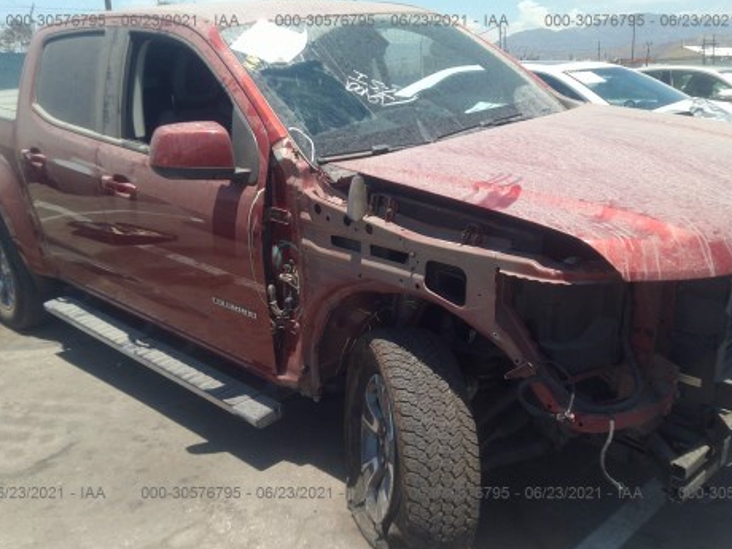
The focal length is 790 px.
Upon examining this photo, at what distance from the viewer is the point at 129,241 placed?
403 centimetres

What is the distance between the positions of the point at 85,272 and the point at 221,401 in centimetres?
162

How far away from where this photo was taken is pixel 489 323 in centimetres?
244

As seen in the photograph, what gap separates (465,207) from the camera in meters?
2.57

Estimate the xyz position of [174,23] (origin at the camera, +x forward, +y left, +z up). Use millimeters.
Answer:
(3740, 887, 1165)

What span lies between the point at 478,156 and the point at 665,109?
21.0 feet

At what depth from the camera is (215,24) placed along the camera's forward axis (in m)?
3.59

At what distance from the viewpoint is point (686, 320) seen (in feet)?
8.30

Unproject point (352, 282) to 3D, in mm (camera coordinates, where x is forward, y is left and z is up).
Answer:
(2884, 48, -30)

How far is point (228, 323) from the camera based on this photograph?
3.59 m

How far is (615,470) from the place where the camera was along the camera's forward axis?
351cm

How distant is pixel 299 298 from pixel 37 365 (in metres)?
2.71

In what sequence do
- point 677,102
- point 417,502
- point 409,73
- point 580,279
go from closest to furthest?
1. point 580,279
2. point 417,502
3. point 409,73
4. point 677,102

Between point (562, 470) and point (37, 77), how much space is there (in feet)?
12.3

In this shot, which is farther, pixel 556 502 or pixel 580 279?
pixel 556 502

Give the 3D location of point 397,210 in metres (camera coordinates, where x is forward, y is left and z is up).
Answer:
(2.74, -0.11, 0.22)

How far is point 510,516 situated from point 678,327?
3.75ft

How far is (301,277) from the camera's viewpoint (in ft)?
10.3

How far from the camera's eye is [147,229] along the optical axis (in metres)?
3.85

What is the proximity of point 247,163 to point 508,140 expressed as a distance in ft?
3.52

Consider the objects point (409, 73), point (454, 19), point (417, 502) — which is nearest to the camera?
point (417, 502)

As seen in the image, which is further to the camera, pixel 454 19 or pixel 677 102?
pixel 677 102

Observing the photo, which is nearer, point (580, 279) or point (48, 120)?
point (580, 279)
